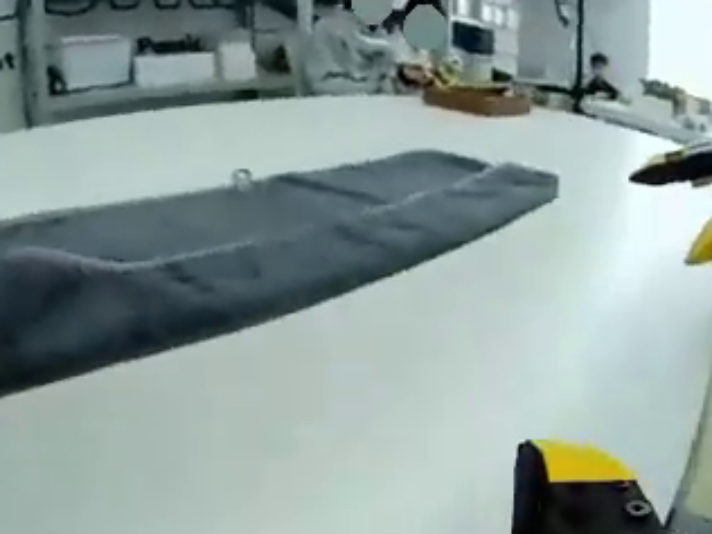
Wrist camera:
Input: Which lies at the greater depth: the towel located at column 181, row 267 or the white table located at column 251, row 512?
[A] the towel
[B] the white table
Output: A
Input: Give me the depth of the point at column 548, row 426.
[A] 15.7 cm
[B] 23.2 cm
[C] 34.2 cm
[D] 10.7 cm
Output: B
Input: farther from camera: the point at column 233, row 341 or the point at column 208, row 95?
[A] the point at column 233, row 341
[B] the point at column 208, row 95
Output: B
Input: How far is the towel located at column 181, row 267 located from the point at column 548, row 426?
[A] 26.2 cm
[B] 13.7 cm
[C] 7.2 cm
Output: A
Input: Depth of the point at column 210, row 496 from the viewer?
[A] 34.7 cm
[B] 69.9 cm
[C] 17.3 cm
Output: C
